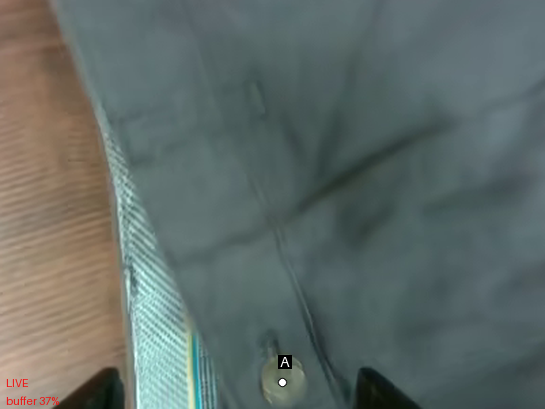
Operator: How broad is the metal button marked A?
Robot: 0.017 metres
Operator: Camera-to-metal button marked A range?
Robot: 0.162 metres
